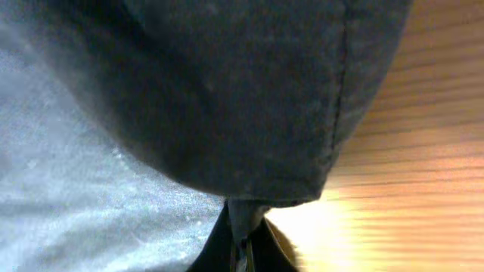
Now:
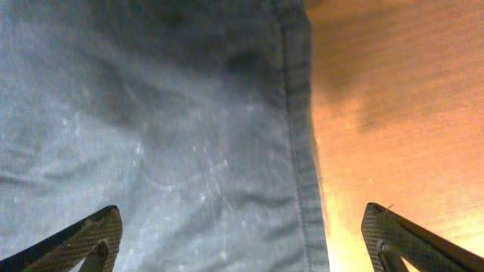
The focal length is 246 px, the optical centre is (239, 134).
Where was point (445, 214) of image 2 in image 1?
out of view
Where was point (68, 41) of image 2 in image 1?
out of view
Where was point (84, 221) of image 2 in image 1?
on the gripper
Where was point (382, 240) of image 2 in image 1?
on the gripper
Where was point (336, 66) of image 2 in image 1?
out of view
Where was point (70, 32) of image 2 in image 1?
out of view
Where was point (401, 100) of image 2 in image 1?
out of view
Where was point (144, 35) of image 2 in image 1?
out of view
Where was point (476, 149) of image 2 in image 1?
out of view
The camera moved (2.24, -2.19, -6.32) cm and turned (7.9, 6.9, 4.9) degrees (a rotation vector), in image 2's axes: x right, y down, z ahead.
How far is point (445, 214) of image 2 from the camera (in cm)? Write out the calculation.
Match in image 1: out of view, so can't triangulate
Estimated depth ≈ 14.3 cm
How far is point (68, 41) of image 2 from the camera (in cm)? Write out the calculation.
Match in image 1: out of view, so can't triangulate
Estimated depth ≈ 10.4 cm
